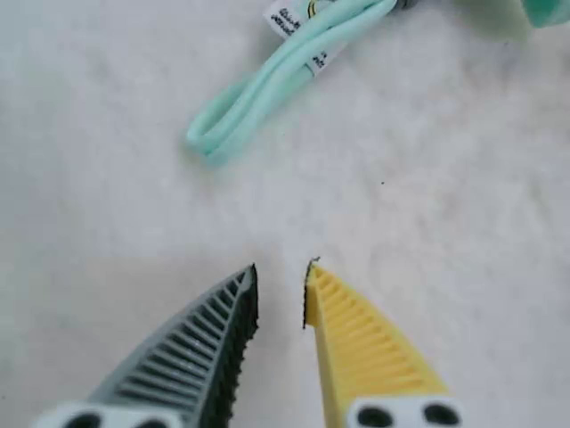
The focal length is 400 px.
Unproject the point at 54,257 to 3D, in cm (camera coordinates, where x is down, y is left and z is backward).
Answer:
(1.6, 8.5, -14.9)

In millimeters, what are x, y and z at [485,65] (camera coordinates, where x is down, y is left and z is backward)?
(-58, -78, -157)

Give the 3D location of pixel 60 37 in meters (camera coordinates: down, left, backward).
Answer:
(-0.072, 0.092, -0.166)

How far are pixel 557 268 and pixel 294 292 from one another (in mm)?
94

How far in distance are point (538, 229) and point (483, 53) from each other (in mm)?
71

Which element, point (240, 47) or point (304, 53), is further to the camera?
point (240, 47)

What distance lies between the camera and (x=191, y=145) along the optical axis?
14.5 cm

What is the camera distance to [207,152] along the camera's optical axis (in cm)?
14.3

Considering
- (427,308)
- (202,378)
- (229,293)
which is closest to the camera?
(202,378)

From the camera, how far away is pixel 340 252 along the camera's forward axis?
0.146m

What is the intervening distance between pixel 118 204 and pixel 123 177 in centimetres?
1.0

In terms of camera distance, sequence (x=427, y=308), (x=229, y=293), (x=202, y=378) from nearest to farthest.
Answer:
(x=202, y=378)
(x=229, y=293)
(x=427, y=308)

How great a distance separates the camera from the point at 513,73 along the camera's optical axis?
15.6cm

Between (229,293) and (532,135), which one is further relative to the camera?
(532,135)

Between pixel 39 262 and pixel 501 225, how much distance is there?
170 millimetres

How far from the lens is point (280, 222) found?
0.149 metres

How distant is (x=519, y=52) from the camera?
0.158 metres

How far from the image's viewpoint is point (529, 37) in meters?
0.159

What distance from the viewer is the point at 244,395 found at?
139 mm

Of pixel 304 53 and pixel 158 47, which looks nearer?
pixel 304 53

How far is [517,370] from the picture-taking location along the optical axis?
0.450ft

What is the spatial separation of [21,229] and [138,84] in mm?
71
